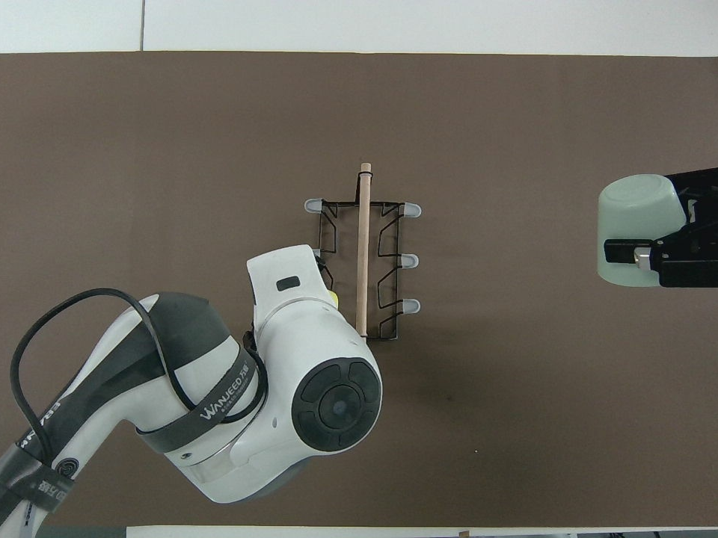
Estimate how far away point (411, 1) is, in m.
0.92
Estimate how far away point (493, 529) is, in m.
0.81
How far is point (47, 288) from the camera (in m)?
0.85
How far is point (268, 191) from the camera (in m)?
0.88
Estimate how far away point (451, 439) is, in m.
0.82
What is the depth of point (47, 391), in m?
0.84
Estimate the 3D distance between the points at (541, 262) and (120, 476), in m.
0.76
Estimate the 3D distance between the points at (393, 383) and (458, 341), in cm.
12.7
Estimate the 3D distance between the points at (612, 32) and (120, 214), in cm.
91.6
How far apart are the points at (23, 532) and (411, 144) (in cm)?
74.7
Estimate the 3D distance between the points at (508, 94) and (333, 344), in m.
0.69
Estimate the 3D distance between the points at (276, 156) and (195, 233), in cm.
19.1
